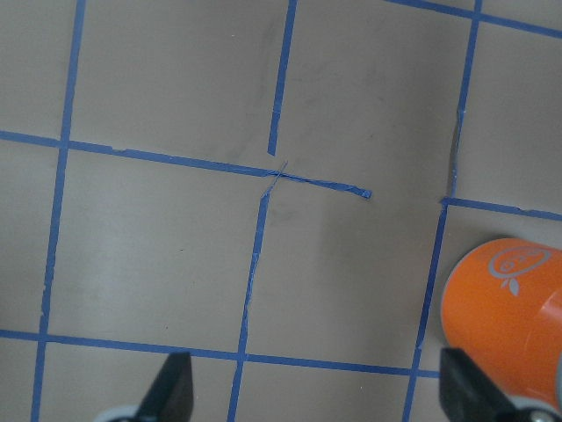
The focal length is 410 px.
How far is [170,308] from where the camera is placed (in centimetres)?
51.5

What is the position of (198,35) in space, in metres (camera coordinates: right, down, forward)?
(-0.101, -0.211, 0.492)

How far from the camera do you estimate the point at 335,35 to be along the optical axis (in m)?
0.509

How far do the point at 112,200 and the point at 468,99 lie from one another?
47.1 centimetres

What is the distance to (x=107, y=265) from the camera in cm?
50.3

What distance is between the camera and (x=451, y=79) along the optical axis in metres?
0.529

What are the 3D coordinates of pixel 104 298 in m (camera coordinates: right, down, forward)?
(-0.220, 0.108, 0.506)

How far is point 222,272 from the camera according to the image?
519 millimetres

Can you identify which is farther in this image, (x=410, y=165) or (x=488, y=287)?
(x=410, y=165)

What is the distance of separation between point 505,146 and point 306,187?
27.4 centimetres

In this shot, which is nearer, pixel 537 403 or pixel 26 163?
pixel 537 403

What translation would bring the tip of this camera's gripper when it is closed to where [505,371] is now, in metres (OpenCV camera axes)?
(0.215, 0.105, 0.254)

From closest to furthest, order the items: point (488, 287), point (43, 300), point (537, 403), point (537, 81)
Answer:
1. point (537, 403)
2. point (488, 287)
3. point (43, 300)
4. point (537, 81)

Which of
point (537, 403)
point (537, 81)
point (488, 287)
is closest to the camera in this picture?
point (537, 403)

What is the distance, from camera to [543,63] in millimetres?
541

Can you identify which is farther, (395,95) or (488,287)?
(395,95)

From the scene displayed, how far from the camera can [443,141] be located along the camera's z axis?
535 millimetres

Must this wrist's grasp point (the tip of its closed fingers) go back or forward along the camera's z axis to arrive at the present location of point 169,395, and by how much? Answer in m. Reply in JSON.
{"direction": "back", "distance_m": 0.042}

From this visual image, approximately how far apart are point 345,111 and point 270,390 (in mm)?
376

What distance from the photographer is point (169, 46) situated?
48.9 cm

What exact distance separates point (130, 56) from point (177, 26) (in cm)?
6.7

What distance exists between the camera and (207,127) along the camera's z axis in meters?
0.502

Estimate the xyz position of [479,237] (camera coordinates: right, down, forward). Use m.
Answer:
(0.266, 0.036, 0.552)

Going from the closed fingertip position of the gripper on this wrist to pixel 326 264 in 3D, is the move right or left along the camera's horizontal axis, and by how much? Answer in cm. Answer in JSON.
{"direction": "right", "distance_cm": 4.5}

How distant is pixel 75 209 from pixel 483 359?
502mm

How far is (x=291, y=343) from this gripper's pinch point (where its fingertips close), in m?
0.393

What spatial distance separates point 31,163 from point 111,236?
0.412 feet
